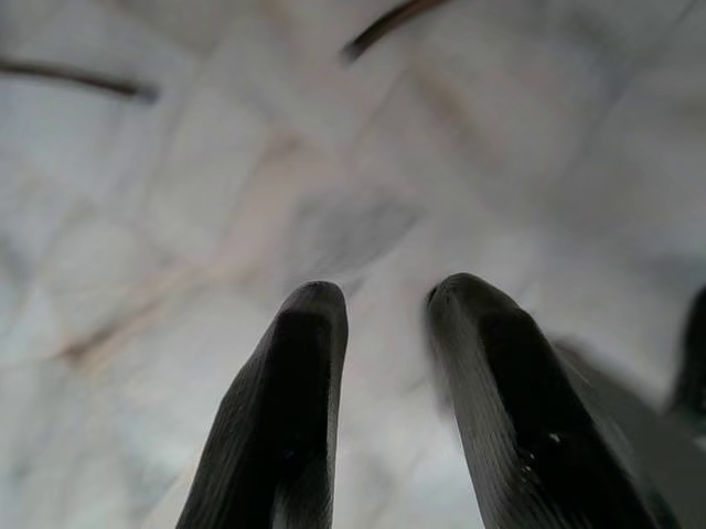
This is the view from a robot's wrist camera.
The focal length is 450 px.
### distance from camera to the pale tiled floor at (x=167, y=197), in metres?
0.766

### So how far away from us is the point at (x=329, y=272) in this picture, in metres?
0.693

### How far does the camera sit from the point at (x=305, y=100), in metres?
0.753

### what depth is the point at (x=124, y=248) at
Answer in metres.
0.774

